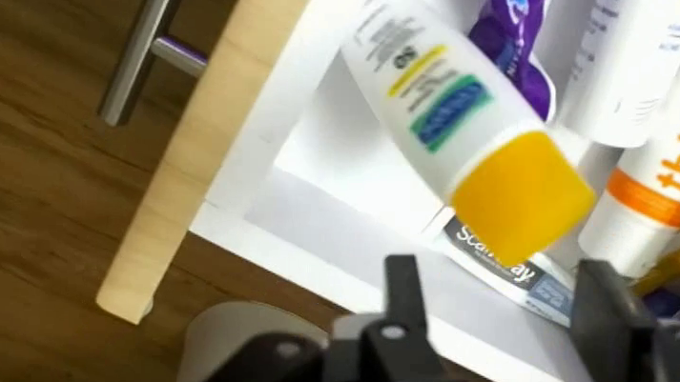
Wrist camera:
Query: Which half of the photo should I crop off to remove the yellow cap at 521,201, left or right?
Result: Right
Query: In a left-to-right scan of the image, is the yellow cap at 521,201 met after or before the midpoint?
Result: After
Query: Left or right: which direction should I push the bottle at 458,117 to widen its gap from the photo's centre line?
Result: Right
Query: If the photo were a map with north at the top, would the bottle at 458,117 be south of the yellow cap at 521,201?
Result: No
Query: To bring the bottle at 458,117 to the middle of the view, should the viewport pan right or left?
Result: Right
